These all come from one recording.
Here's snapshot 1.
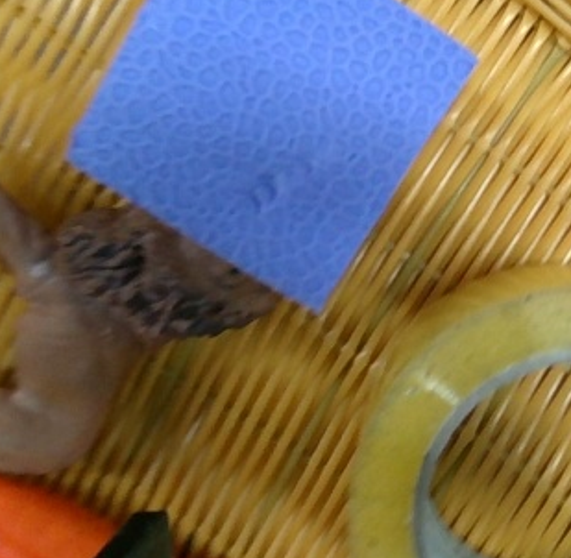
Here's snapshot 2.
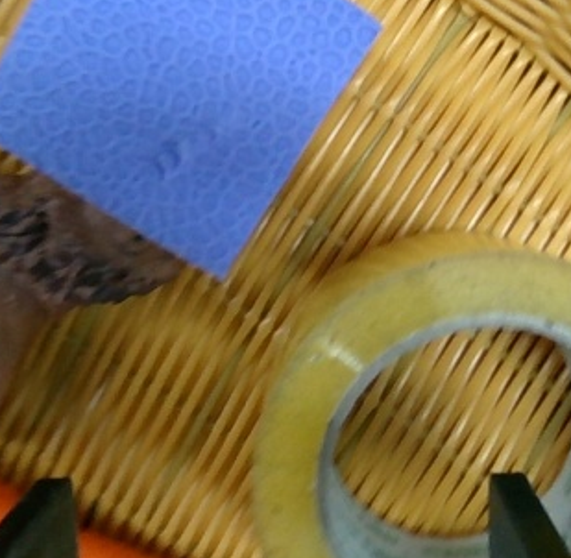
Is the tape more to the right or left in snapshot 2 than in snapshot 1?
Left
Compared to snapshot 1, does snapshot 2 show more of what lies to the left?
No
